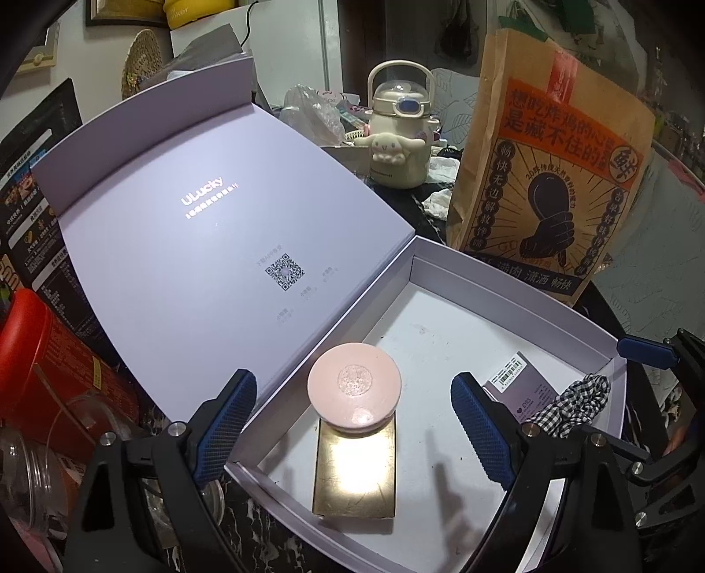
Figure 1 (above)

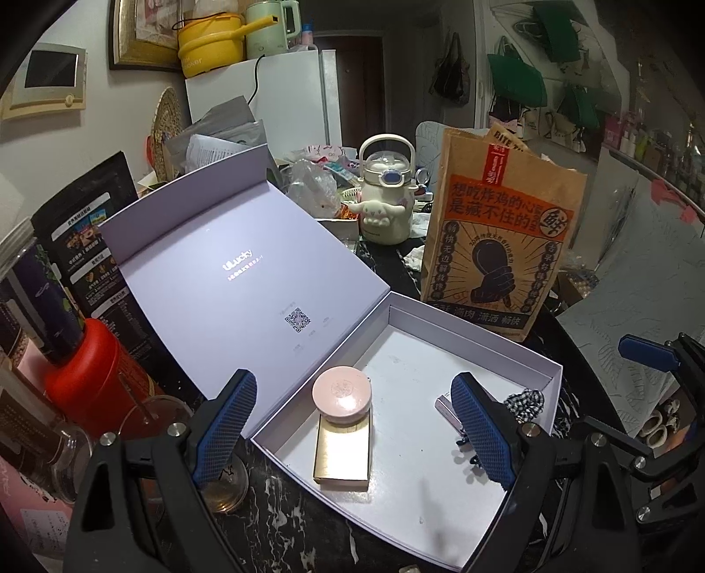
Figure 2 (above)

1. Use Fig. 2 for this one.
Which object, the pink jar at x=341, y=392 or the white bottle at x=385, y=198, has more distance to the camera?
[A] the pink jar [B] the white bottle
B
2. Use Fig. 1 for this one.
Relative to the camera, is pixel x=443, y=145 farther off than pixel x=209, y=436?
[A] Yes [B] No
A
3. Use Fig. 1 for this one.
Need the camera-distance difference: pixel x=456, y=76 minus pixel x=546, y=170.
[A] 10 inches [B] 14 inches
B
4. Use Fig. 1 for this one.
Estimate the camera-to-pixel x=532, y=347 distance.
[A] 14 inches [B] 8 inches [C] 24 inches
B
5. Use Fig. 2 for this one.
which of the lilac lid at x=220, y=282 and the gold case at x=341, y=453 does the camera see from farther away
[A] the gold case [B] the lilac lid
B
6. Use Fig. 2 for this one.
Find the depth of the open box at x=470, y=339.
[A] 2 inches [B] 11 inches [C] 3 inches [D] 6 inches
B
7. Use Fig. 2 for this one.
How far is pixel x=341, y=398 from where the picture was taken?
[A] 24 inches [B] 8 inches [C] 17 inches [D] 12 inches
B
